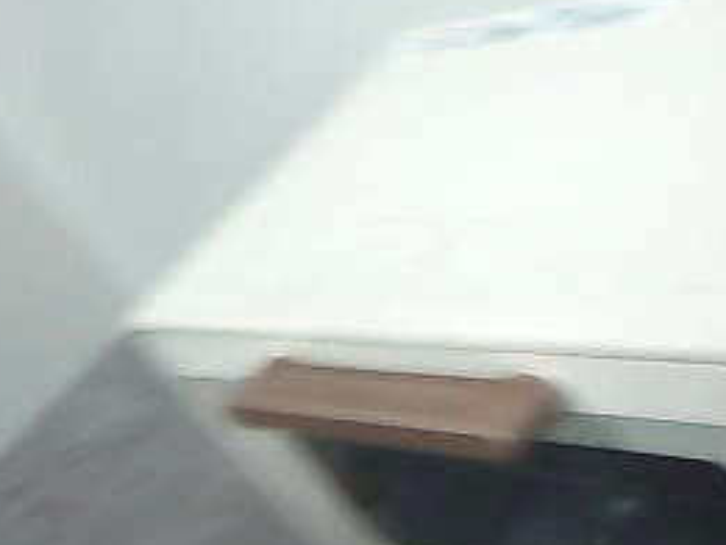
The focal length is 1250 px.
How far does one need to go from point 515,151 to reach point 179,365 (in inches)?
6.52

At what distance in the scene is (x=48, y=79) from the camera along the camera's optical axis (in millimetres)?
1106

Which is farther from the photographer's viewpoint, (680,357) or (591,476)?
(591,476)

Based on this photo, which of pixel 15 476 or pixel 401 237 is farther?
pixel 15 476

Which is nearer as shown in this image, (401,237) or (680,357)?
(680,357)

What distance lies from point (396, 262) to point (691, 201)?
109 millimetres

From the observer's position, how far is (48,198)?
116.7cm

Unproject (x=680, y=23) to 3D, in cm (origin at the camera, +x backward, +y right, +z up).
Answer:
(-44.7, 11.5, 9.1)

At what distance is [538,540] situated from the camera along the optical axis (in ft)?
1.519

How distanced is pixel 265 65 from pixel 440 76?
18.56 inches

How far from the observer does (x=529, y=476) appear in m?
0.436

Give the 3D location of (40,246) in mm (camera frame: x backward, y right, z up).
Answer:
(-1171, -281, 23)

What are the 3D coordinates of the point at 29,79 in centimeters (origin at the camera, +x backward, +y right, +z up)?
(-111.6, -27.6, 16.2)

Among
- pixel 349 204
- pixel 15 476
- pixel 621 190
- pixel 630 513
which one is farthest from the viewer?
pixel 15 476

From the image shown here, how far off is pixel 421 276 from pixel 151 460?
48.5 centimetres

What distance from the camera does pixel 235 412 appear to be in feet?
1.455

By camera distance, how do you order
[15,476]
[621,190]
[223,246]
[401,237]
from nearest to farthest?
[621,190] < [401,237] < [223,246] < [15,476]

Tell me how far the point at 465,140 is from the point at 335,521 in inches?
7.43

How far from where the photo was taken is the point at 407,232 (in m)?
0.434

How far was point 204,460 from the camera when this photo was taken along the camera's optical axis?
0.812 metres

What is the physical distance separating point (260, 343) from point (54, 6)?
67.1 cm

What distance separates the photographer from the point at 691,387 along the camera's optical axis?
314 millimetres

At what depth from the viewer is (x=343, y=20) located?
35.95 inches
